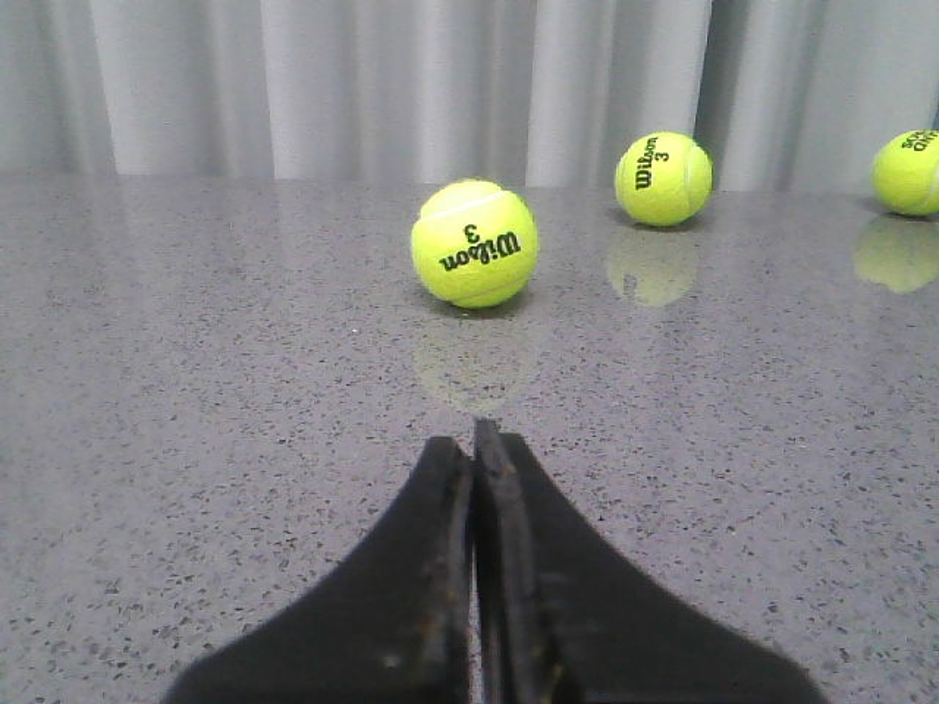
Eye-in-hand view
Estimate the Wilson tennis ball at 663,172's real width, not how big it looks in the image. 67 millimetres.
